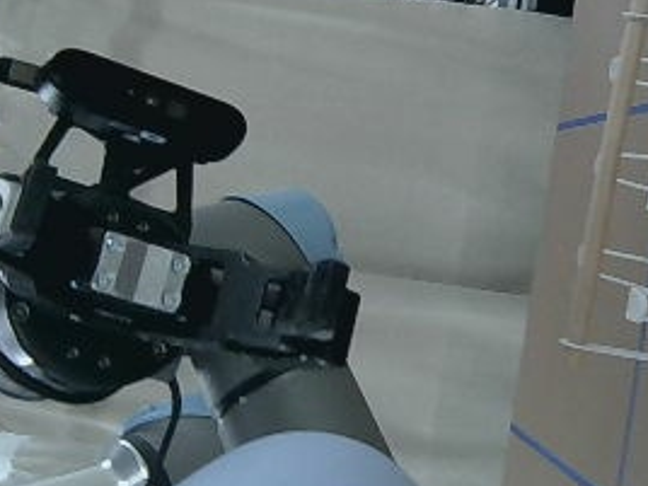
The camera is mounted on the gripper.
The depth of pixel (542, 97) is 196 cm.
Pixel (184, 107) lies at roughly 48 cm from the camera.
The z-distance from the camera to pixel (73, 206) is 37 cm.
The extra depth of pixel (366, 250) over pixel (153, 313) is 157 cm.
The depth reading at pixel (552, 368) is 131 cm.
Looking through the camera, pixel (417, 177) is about 195 cm away.
